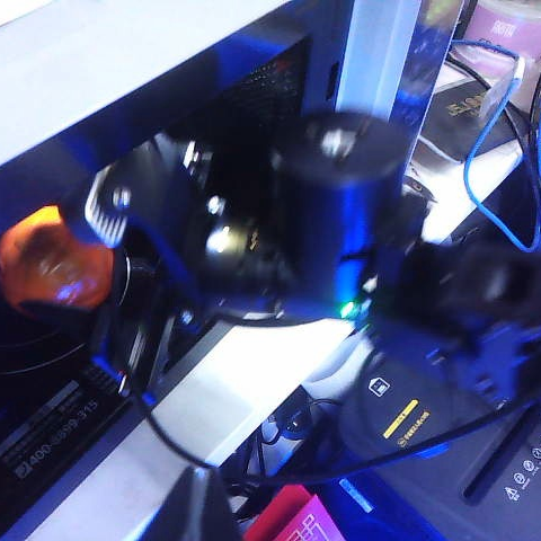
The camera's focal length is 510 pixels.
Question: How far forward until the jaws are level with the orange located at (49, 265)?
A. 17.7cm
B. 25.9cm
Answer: A. 17.7cm

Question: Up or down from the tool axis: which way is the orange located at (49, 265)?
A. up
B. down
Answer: B. down

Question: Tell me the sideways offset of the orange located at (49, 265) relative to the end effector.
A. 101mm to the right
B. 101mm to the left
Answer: B. 101mm to the left

